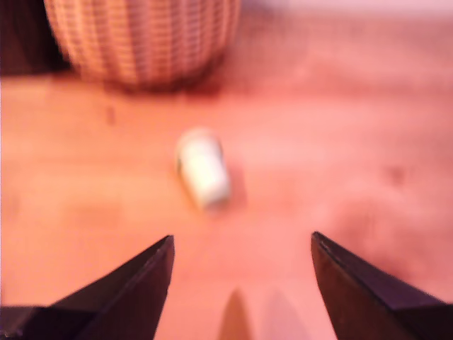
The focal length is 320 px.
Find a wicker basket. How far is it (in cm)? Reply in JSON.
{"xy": [134, 42], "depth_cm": 27.3}
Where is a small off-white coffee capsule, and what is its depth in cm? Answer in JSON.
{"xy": [200, 164], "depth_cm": 21.8}
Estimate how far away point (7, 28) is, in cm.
29.6
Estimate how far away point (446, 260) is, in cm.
20.0
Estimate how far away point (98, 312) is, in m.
0.08
